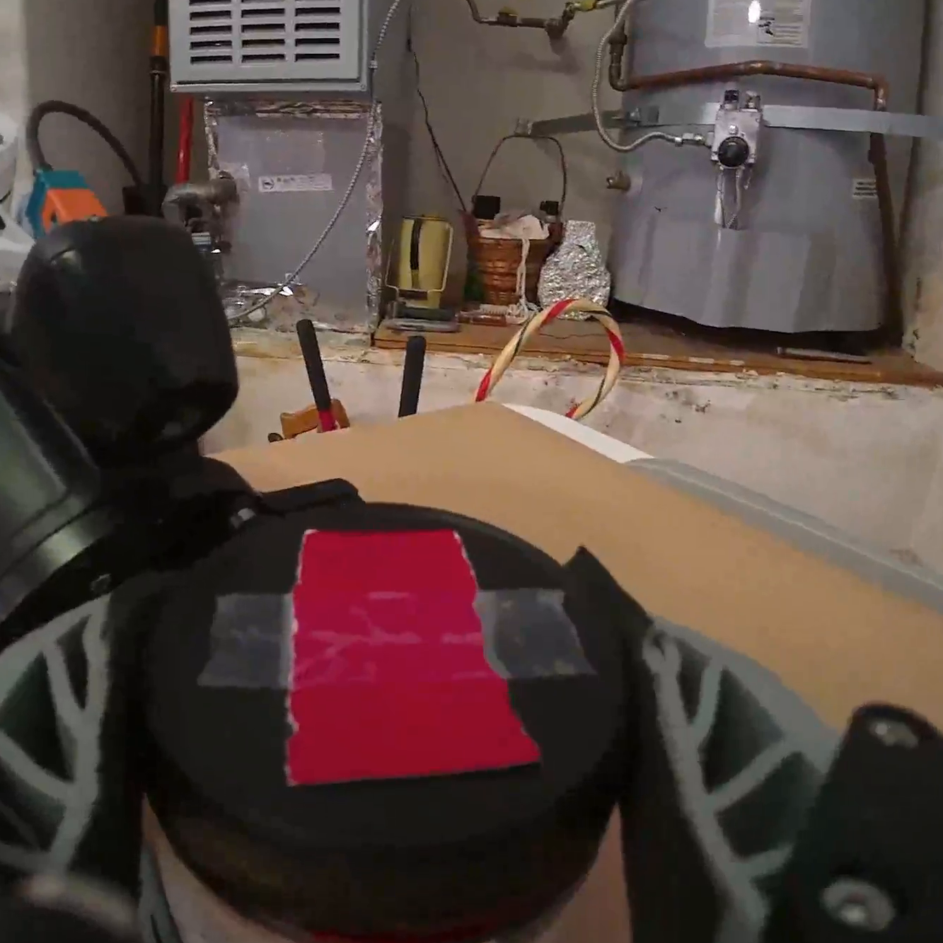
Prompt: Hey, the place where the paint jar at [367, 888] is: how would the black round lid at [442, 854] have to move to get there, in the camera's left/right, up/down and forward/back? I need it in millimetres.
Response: Left: 8 mm, then down: 5 mm, then forward: 1 mm.

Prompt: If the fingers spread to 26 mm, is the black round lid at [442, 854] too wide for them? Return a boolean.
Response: True

